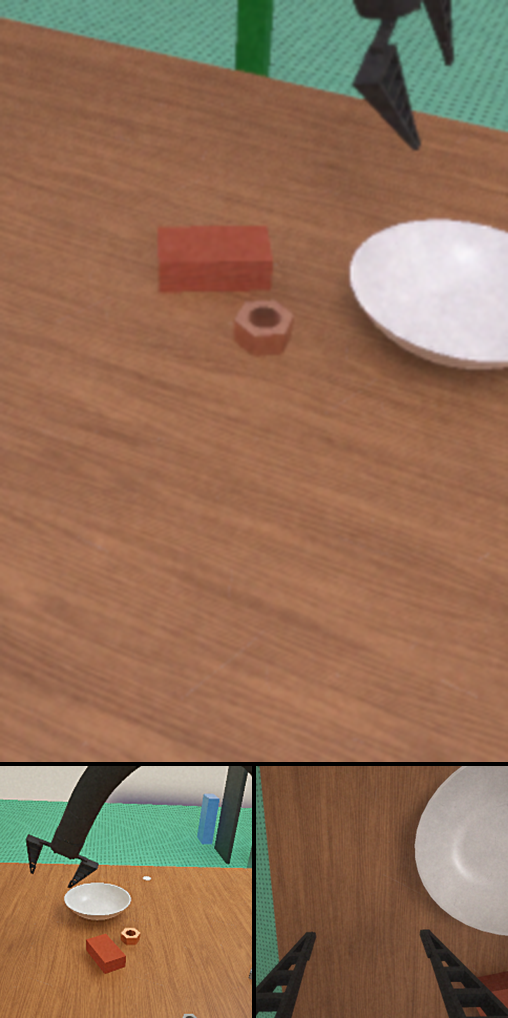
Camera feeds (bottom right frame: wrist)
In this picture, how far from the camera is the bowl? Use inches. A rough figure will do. 8 in
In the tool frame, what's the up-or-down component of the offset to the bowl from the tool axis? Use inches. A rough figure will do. up: 2 in
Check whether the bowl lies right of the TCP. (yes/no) yes
